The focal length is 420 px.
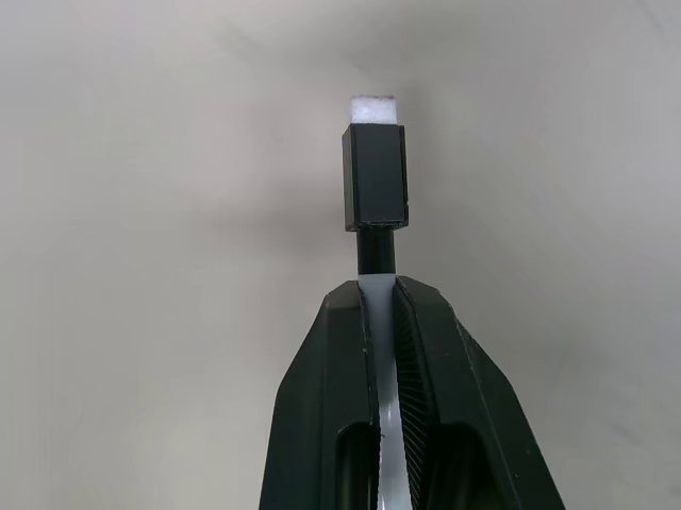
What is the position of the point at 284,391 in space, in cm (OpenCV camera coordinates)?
(-0.9, 2.1, 6.5)

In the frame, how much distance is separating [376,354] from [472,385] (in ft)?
0.094

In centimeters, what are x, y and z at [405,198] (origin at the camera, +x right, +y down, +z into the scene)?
(1.4, -1.3, 9.2)

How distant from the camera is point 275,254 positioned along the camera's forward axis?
0.123 m

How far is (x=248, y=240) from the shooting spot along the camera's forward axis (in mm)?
126

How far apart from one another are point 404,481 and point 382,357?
2.5cm

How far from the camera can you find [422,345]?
0.068 metres

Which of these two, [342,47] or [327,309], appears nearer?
[327,309]

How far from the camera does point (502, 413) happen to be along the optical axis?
61 millimetres

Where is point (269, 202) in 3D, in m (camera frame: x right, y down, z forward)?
(-0.022, -0.017, 0.126)

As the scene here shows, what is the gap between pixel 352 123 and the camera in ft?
0.310

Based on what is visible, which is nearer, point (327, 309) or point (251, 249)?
point (327, 309)

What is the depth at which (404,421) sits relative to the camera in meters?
0.076

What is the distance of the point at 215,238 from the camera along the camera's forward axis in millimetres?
128

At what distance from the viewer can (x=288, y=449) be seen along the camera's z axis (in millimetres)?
57

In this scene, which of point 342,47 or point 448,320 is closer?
point 448,320

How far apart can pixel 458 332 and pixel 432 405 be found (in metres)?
0.015

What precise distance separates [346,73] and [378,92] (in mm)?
12

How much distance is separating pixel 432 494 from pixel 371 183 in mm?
60

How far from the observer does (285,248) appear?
0.402 feet
